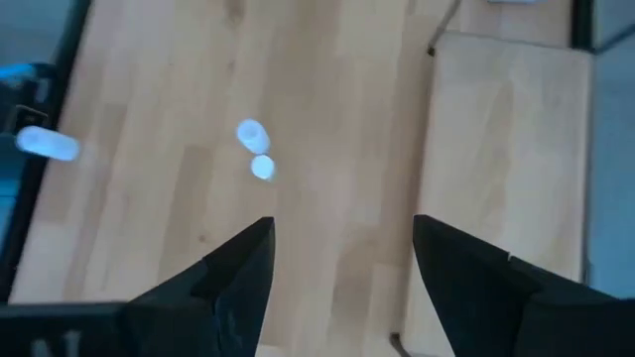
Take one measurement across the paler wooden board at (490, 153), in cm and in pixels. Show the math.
Actual span ~ 19.7 cm
Endpoints: (425, 145), (585, 165)
Span in pixels = sqrt((585 - 425)**2 + (165 - 145)**2) = 161 px
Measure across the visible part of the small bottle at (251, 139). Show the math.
Actual span ~ 3.1 cm
Endpoints: (245, 146), (263, 128)
Span in pixels = sqrt((263 - 245)**2 + (146 - 128)**2) = 25 px
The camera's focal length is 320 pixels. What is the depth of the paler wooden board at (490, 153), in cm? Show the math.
Distance = focal length * actual span / span in pixels = 320 * 19.7 / 161 = 39.2 cm
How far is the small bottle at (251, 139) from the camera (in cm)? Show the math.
Distance = focal length * actual span / span in pixels = 320 * 3.1 / 25 = 39.7 cm
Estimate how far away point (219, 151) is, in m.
0.449
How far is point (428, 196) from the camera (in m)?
0.389
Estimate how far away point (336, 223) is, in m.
0.431
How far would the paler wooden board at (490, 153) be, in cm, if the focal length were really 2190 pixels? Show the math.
Distance = focal length * actual span / span in pixels = 2190 * 19.7 / 161 = 268.0 cm
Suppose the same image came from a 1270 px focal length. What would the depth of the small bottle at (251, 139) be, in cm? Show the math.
Distance = focal length * actual span / span in pixels = 1270 * 3.1 / 25 = 157.5 cm
